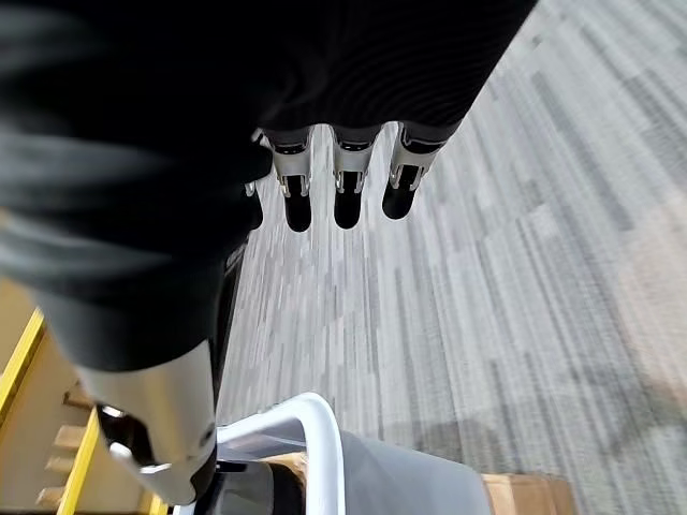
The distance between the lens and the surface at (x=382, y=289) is 92.0 cm.
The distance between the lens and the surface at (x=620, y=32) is 61.2 cm.
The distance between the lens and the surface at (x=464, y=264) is 72.6 cm.
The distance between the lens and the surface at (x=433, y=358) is 70.8 cm.
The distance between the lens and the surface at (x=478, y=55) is 7.1 cm.
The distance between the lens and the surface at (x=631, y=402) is 43.1 cm.
